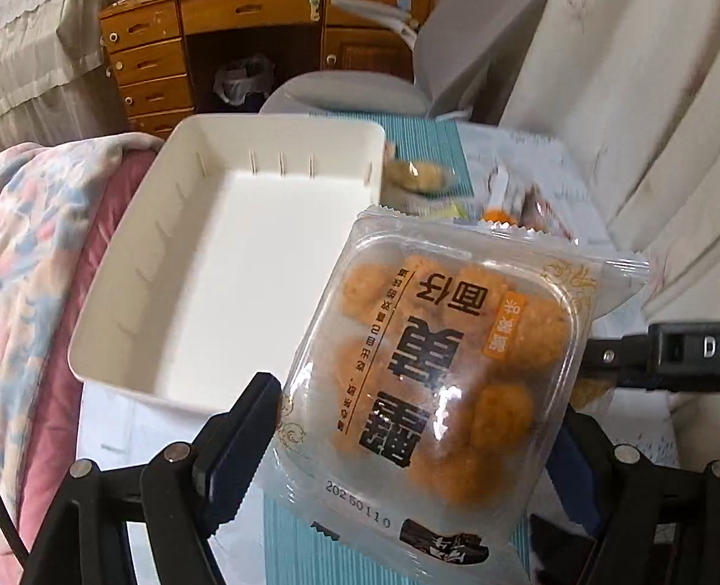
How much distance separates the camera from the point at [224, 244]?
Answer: 38.8 cm.
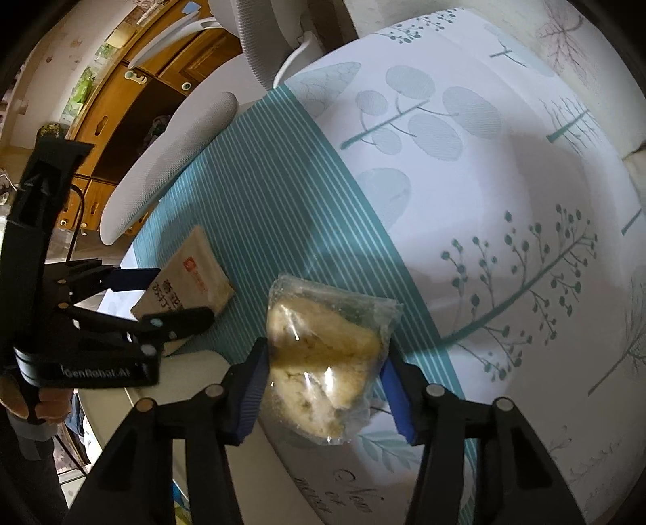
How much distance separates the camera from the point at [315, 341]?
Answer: 10.4 cm.
